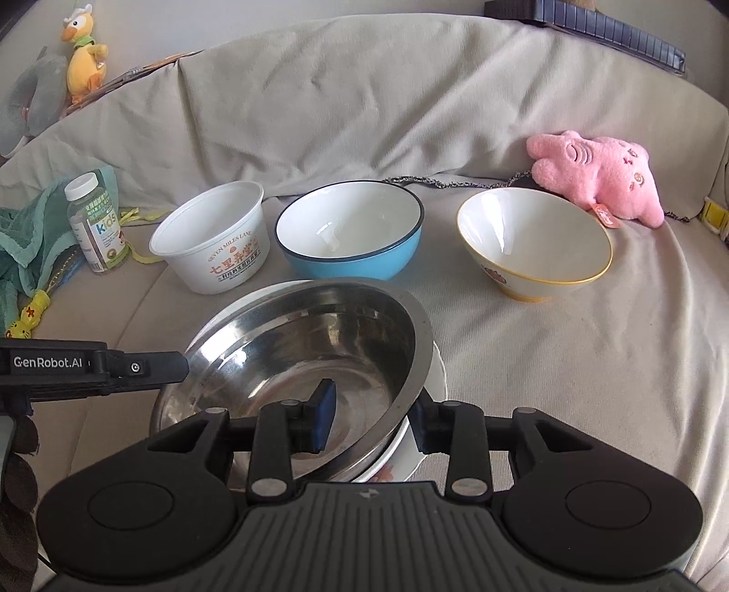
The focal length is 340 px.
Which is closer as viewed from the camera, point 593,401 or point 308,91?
point 593,401

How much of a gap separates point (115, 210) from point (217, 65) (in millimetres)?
345

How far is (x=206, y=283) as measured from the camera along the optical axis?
0.340 metres

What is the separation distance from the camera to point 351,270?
27.1cm

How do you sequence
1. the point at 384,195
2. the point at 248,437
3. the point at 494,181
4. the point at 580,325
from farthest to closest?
the point at 494,181, the point at 384,195, the point at 580,325, the point at 248,437

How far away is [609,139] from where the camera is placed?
39.8 centimetres

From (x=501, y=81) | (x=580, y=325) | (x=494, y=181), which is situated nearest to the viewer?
(x=580, y=325)

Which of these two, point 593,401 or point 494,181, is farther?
point 494,181

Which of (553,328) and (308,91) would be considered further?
(308,91)

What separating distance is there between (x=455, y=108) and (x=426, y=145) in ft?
0.250

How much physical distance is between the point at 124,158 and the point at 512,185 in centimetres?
70.9

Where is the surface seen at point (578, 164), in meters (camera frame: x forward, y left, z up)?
(0.396, -0.303, 0.208)

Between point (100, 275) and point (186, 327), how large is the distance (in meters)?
0.275

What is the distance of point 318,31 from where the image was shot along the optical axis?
372mm

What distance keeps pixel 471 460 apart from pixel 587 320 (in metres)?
0.288

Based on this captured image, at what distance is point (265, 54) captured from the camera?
0.392m

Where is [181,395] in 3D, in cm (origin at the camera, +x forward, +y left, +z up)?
(16.2, 10.4, -4.8)

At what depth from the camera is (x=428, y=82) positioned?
41.7cm

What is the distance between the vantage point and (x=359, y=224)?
35.7cm

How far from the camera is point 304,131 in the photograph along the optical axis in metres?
0.476

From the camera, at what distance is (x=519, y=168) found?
1.557 feet

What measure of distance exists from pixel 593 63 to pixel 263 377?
0.636 metres

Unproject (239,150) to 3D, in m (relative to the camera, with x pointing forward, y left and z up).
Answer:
(0.498, 0.218, 0.262)
